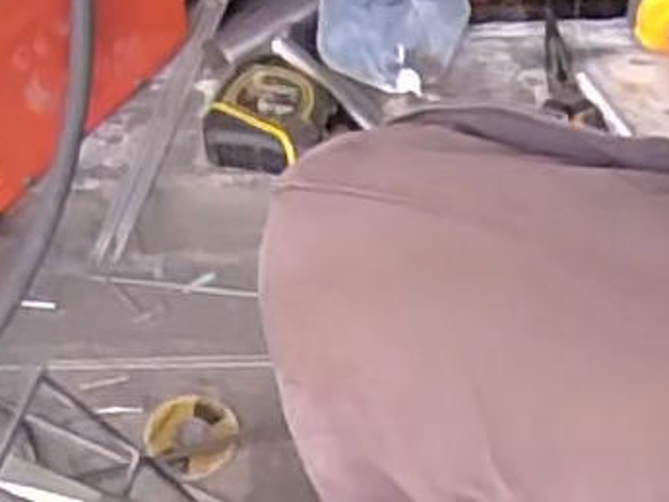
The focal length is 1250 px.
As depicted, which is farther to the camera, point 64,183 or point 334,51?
point 334,51

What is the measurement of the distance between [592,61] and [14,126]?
1.373ft

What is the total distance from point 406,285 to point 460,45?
0.608 metres

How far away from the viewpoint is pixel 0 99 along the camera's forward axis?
0.775 meters

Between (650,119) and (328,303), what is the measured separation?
23.47 inches

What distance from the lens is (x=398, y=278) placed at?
14.04 inches

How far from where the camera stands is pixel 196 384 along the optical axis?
87.6cm

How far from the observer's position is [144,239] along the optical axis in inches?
35.84

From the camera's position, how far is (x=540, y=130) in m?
0.396

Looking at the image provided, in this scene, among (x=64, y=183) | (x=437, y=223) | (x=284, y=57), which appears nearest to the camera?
(x=437, y=223)

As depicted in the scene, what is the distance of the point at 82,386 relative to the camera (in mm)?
871

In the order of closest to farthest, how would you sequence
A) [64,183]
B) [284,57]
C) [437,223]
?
[437,223], [64,183], [284,57]

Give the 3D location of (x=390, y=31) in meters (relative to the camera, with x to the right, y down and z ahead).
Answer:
(0.041, -0.160, 0.913)

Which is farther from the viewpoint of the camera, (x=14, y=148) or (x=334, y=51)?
(x=334, y=51)

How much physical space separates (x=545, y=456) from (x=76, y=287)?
0.621 meters

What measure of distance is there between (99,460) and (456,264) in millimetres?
528

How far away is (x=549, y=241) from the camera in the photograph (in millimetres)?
348

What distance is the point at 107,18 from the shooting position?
83.6cm

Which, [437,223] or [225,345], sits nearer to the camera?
[437,223]

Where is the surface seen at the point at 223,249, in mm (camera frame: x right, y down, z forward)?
(-80, -1, 921)

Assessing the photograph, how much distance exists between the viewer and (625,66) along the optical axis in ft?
3.064

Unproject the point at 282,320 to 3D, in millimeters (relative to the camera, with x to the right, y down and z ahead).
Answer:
(-16, 21, 379)
